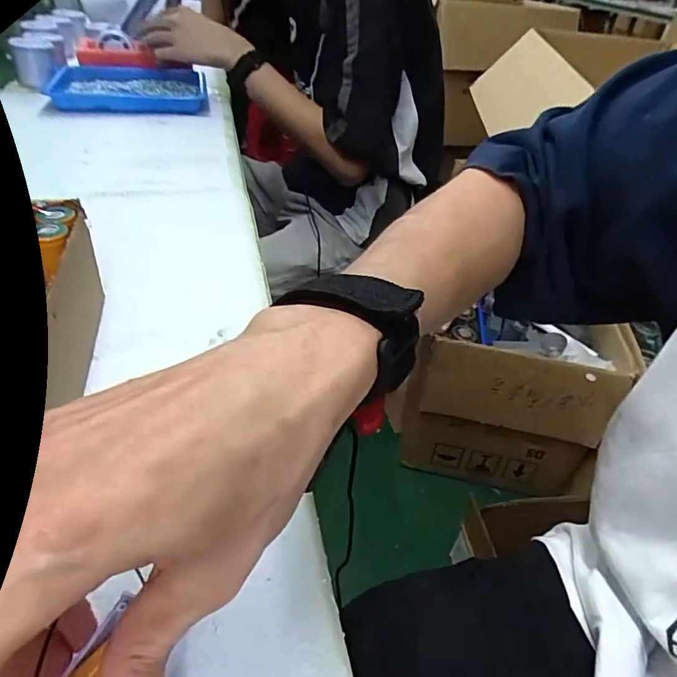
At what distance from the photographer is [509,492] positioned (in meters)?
1.188

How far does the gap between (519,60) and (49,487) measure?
1405 mm

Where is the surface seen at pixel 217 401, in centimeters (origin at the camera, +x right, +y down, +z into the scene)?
(-3.5, 1.8, 14.1)

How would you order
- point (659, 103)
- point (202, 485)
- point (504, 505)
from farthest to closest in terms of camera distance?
point (504, 505)
point (659, 103)
point (202, 485)

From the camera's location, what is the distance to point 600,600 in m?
0.325

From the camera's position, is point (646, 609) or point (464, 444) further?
point (464, 444)

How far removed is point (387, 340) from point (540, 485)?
1.125 m

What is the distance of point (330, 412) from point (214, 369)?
1.52 inches

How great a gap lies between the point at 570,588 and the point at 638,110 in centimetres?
31.1

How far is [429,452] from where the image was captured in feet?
3.773

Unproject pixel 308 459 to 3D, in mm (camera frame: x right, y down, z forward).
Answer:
(-9, 36, 147)

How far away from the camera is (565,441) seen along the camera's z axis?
40.24 inches

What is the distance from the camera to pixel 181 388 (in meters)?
0.147

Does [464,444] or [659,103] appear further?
[464,444]

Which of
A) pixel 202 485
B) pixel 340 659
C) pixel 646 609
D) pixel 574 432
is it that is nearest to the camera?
pixel 202 485

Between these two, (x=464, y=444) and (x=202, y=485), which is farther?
(x=464, y=444)

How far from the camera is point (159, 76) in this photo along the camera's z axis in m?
0.808

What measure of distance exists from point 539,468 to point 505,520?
0.343 meters

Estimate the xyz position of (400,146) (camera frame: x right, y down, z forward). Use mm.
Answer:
(106, -330, 840)

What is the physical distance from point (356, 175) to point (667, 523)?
2.088ft

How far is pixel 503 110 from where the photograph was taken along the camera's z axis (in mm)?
1362

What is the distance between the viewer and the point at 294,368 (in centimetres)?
15.5

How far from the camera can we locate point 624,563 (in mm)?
311
